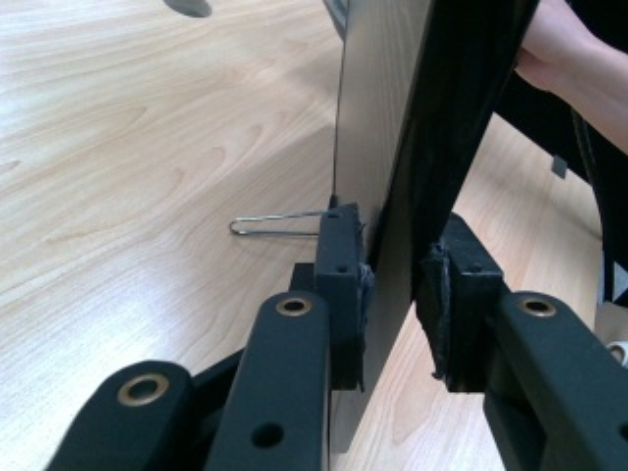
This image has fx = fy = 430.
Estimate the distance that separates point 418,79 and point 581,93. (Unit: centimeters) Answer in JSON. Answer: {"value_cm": 41.7}
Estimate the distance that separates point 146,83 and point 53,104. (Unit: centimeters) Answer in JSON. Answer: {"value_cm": 7.2}
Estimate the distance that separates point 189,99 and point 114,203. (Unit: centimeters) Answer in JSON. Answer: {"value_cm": 12.6}
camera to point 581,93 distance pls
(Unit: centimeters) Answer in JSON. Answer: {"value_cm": 38.9}
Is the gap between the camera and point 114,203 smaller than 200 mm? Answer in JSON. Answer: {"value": false}
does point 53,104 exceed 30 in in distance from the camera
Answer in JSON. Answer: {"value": false}
